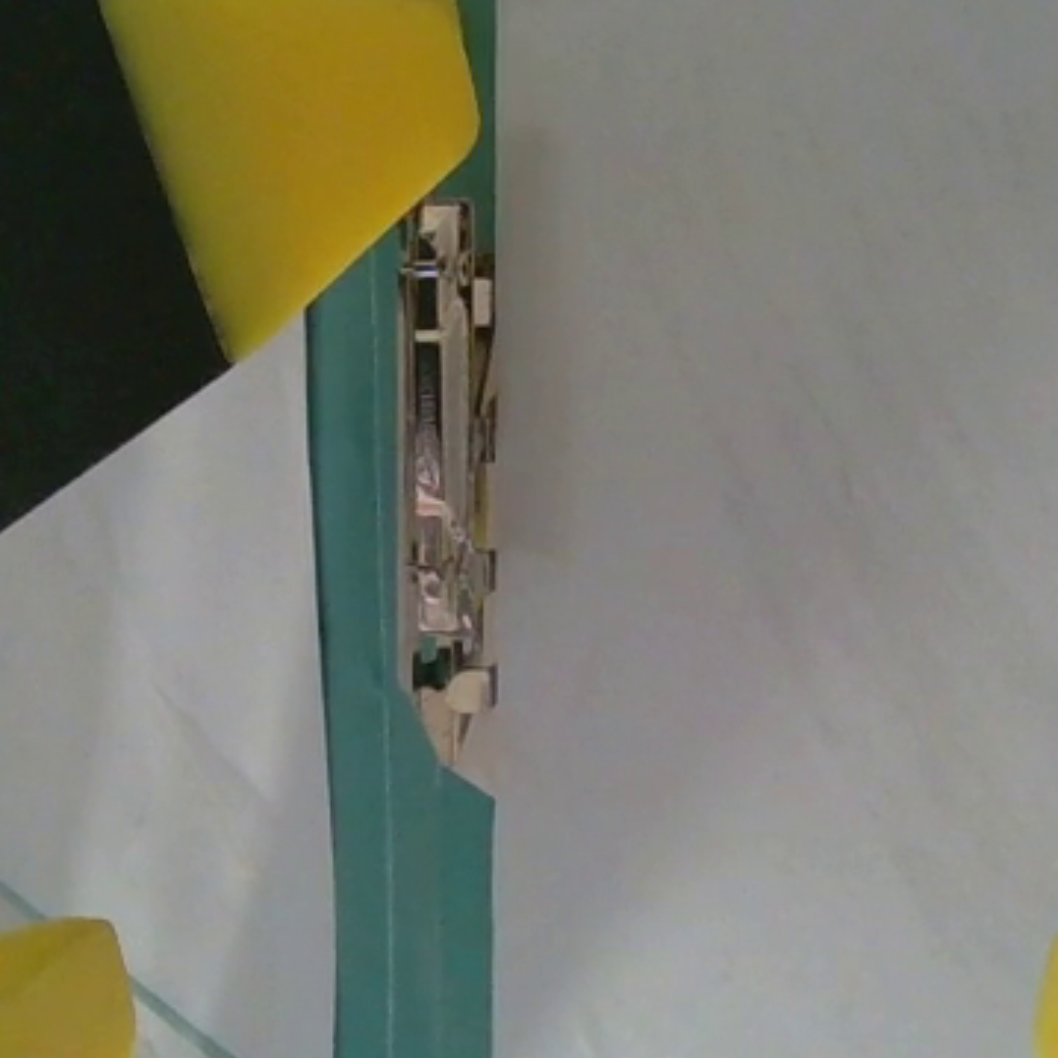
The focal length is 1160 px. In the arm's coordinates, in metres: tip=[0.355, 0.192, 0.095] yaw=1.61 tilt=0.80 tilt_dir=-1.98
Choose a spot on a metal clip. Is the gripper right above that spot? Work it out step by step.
Metal clip: at (446, 526)
Where the gripper would land: (1003, 761)
Offset right in the image ≈ -0.096 m
Offset up in the image ≈ 0.025 m
Image right, in the arm's axes = (cos(yaw), sin(yaw)) = (cos(1.61), sin(1.61)) = (-0.039, 0.999)
Image up, in the arm's axes = (-sin(yaw), cos(yaw)) = (-0.999, -0.039)
Move = offset right · image right + offset up · image up = -0.096 · (-0.039, 0.999) + 0.025 · (-0.999, -0.039) = (-0.021, -0.097) m
Goal = tip + move = (0.355, 0.192) + (-0.021, -0.097) = (0.334, 0.095) m
Distance to move = √((-0.021)² + (-0.097)²) = 0.099 m
Lined up (within 0.02 m)? 0.099 ≥ 0.02, so no
